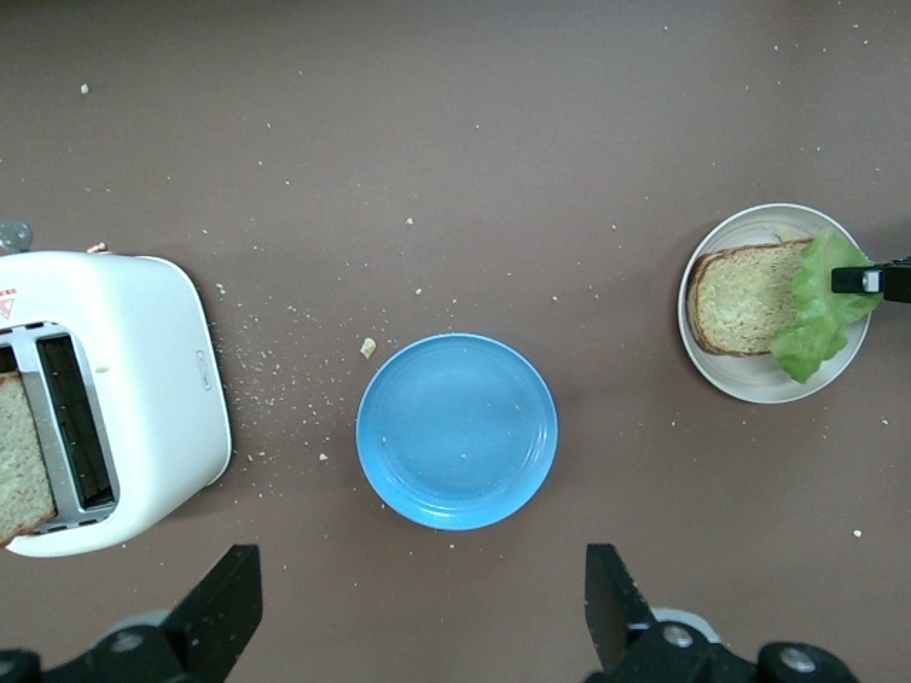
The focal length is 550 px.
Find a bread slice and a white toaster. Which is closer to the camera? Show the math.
Bread slice: pixel (738, 298), depth ~ 54.0 cm
White toaster: pixel (106, 333), depth ~ 38.6 cm
Comparison: 38.6 < 54.0
Answer: white toaster
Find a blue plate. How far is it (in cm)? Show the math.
Position in the image: (457, 416)
Endpoints: (386, 501), (526, 362)
Apparent span = sqrt((526 - 386)**2 + (501 - 362)**2) = 197 px
Real span ~ 19.6 cm
Distance from the camera = focal length * real span / apparent span = 550 * 19.6 / 197 = 54.7 cm
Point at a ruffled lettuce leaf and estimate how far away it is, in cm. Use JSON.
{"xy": [807, 342], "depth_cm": 53.1}
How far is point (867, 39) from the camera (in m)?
0.543
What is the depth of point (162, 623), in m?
0.113
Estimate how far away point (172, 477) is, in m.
0.427
